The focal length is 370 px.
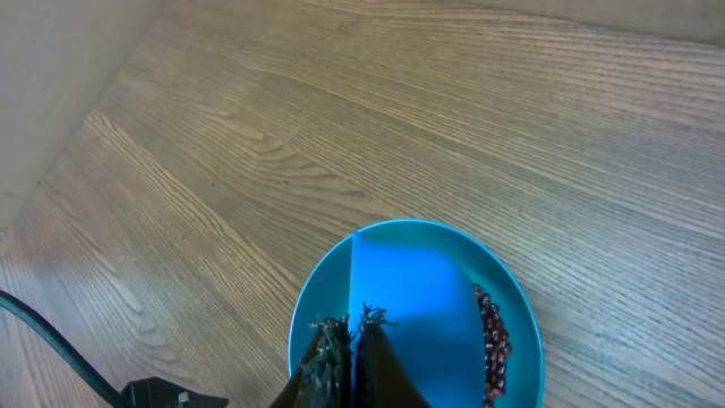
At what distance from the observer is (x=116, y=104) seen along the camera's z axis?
699 mm

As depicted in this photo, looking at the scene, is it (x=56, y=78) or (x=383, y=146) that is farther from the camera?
(x=56, y=78)

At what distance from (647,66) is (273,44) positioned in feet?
1.528

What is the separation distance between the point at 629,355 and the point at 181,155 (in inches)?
22.87

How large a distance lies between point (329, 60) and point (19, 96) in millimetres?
594

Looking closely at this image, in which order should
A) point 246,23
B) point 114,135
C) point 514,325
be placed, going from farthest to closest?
point 114,135
point 246,23
point 514,325

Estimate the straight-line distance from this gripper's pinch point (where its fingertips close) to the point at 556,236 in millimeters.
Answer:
270

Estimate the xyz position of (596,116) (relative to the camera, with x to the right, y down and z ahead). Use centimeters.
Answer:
(21.1, -7.7, 32.5)

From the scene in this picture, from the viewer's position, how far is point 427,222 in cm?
25.1

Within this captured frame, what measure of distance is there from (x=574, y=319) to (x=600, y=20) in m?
0.277

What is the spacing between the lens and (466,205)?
0.348 metres

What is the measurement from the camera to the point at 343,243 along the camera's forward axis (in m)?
0.272

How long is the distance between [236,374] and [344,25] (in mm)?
456

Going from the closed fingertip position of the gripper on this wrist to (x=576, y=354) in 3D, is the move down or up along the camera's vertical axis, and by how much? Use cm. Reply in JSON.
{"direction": "down", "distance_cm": 8.0}

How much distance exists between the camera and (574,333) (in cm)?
28.0

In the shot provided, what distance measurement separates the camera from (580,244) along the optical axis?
0.298 m

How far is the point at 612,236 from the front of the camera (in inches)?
11.43

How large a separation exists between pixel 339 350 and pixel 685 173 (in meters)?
0.337

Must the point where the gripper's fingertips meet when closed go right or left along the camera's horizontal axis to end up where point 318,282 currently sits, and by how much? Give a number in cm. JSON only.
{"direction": "left", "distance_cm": 3.1}

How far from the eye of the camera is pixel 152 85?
66.6cm

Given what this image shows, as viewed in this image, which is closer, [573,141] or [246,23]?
[573,141]

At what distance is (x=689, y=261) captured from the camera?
0.265m

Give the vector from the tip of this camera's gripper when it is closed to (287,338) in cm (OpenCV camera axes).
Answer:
(-7.5, 10.7, 28.7)

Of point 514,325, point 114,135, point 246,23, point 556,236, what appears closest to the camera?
point 514,325

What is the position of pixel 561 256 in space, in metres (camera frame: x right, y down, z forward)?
(0.166, 0.045, 0.301)

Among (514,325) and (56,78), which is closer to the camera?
(514,325)

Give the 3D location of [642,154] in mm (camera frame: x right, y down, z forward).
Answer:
(234, -39, 300)
